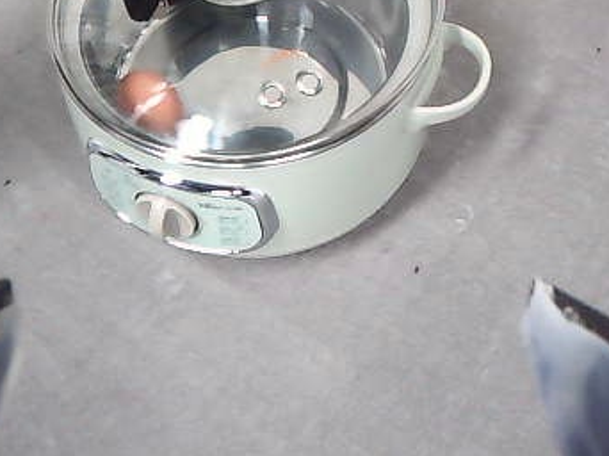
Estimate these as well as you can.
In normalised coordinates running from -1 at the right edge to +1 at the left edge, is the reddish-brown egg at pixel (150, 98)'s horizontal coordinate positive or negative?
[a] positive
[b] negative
a

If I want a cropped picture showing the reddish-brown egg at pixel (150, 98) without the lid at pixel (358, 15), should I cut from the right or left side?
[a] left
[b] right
b

